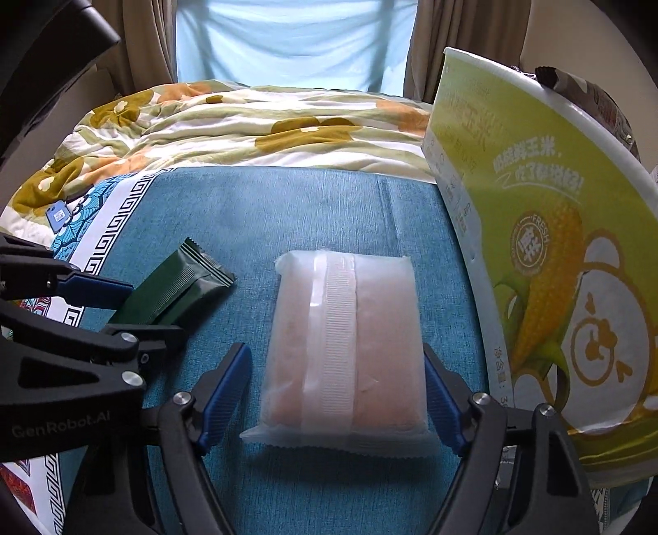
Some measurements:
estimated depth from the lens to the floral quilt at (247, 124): 0.581 m.
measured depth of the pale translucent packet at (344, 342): 0.089 m.
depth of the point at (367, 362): 0.085 m.
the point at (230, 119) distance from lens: 0.588 m.
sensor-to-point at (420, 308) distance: 0.133 m.
